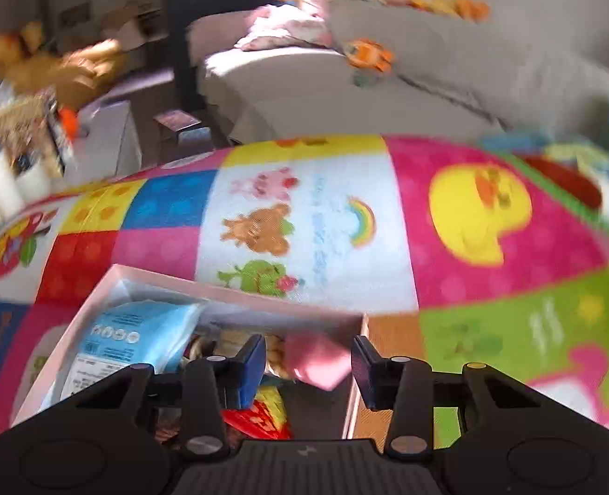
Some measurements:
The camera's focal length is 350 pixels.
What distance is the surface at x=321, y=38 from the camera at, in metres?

About 1.453 metres.

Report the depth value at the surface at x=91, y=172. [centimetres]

I'd say 73.7 centimetres.

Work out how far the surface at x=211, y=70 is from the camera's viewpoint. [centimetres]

Roughly 137.3 centimetres from the viewpoint.

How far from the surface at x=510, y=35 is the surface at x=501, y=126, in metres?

0.273 metres

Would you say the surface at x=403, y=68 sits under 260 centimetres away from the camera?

Yes.

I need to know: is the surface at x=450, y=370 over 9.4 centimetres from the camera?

Yes.

